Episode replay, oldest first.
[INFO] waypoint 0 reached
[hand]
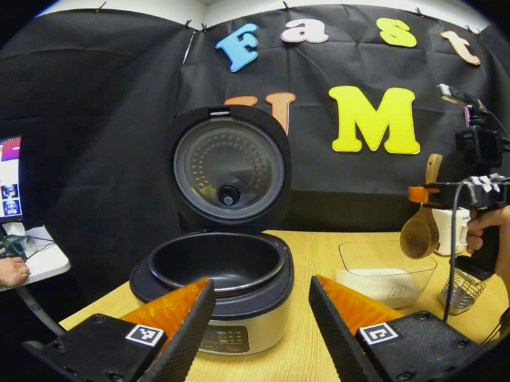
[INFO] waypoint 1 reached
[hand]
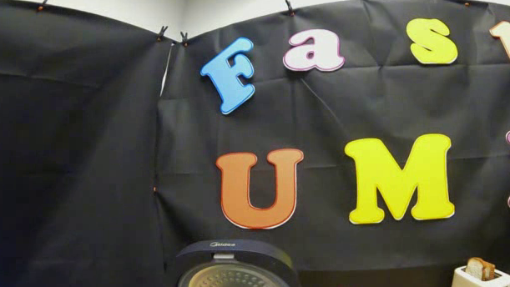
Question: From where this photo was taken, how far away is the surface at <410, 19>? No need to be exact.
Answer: about 74 cm

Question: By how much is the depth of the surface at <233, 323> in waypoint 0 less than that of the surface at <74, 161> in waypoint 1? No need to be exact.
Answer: 60 cm

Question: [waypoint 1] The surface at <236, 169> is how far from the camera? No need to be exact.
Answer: about 88 cm

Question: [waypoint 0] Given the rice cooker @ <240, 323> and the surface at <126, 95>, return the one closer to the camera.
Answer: the rice cooker @ <240, 323>

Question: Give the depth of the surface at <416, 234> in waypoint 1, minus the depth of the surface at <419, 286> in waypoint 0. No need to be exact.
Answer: 39 cm

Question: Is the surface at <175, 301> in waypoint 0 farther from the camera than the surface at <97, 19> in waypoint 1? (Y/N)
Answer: N

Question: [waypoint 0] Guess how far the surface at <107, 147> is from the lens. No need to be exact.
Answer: about 69 cm

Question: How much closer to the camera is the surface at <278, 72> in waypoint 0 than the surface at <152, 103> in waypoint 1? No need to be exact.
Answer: 32 cm

